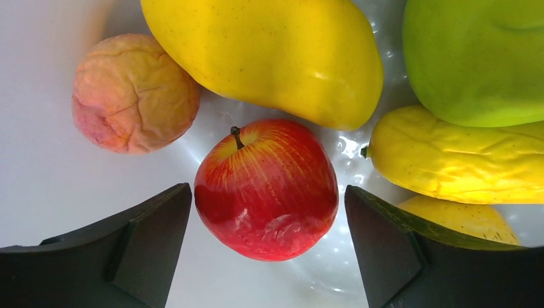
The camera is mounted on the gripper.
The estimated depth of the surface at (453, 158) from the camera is 12.2 centimetres.
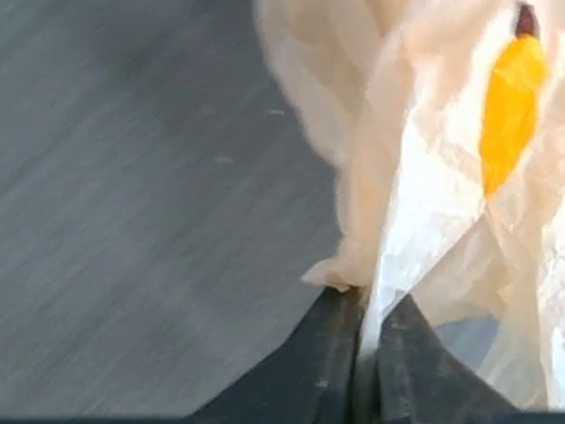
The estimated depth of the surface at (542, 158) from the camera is 15.6 centimetres.
